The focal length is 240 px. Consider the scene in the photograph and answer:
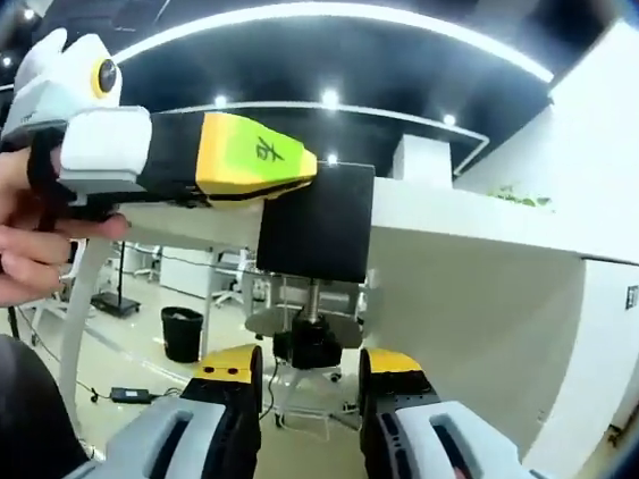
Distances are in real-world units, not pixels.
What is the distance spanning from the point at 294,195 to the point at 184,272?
288.0cm

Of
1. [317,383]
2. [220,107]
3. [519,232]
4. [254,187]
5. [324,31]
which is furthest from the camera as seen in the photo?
[220,107]

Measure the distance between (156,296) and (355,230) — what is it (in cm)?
267.0

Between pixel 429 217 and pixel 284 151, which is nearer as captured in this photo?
pixel 284 151

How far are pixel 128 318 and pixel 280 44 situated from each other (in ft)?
9.638

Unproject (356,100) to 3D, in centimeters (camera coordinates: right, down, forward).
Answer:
(49.5, -180.0, 271.8)

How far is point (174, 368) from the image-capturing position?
959mm

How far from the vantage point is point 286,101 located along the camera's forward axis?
2863mm

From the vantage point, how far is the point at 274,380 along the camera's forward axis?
1055 millimetres

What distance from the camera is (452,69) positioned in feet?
6.103

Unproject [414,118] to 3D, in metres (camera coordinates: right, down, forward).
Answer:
(1.303, -1.626, 2.776)

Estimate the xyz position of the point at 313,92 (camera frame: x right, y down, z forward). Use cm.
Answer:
(-6.5, -187.8, 266.1)

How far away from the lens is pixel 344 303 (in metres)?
1.269

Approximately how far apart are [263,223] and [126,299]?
2.236 metres

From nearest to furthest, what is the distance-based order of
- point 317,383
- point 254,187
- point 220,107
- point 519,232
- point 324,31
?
point 254,187 → point 519,232 → point 317,383 → point 324,31 → point 220,107

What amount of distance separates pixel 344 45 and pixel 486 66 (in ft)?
5.267

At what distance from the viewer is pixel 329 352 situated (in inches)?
4.55

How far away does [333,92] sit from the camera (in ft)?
8.605

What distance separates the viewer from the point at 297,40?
6.041 ft

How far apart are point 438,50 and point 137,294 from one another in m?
4.004

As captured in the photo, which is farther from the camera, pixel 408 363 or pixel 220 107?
pixel 220 107

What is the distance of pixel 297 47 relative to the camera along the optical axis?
6.362ft
